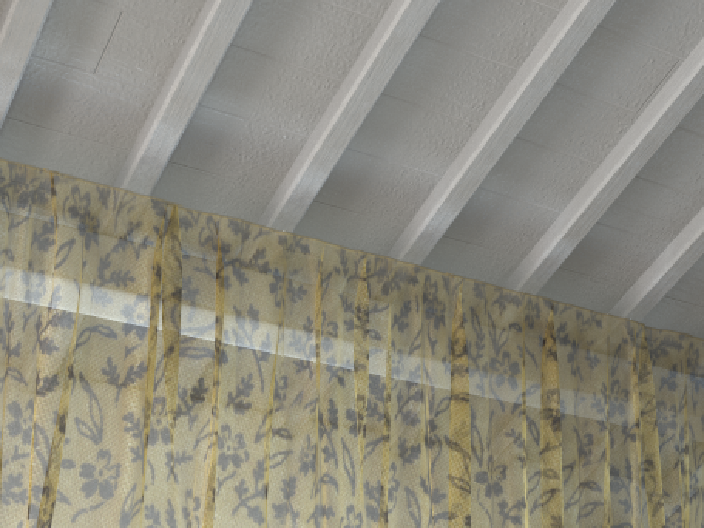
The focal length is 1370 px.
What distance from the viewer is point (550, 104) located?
381 centimetres

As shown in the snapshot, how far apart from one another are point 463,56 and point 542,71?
211 mm

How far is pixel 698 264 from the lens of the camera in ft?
14.5

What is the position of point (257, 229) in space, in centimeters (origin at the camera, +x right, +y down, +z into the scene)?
(-65, -23, 957)

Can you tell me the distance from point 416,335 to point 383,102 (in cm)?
577

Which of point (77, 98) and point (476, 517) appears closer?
point (77, 98)

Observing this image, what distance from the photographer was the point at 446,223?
3.99 metres

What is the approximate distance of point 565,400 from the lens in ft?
31.2

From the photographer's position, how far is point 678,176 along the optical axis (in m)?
4.10

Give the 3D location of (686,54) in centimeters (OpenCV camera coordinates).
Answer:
(91, -57, 376)

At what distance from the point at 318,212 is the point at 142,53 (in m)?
0.75

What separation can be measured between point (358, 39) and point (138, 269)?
6.03 meters

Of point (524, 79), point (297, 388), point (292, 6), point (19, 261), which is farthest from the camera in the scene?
point (297, 388)

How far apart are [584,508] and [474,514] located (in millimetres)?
818

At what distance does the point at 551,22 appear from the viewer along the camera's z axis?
361 centimetres

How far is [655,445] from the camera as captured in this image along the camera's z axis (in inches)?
563

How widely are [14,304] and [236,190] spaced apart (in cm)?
530

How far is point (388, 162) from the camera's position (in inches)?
152

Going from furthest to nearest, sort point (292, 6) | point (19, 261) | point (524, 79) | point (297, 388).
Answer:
1. point (297, 388)
2. point (19, 261)
3. point (524, 79)
4. point (292, 6)

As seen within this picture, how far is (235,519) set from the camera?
911 centimetres

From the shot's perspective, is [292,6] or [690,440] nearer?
[292,6]

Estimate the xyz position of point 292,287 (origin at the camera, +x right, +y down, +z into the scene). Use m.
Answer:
(-0.41, 0.17, 9.52)

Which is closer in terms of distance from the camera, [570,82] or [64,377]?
[570,82]
